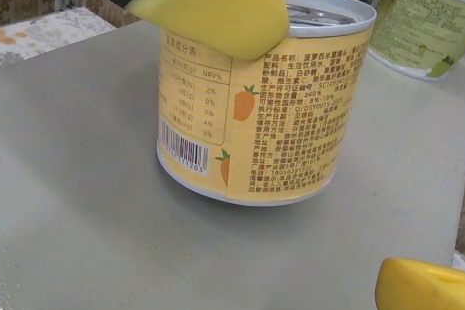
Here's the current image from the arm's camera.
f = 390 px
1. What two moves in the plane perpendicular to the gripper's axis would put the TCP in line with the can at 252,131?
Right by 2.1 cm, up by 2.2 cm
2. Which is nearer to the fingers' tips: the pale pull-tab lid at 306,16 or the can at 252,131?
The can
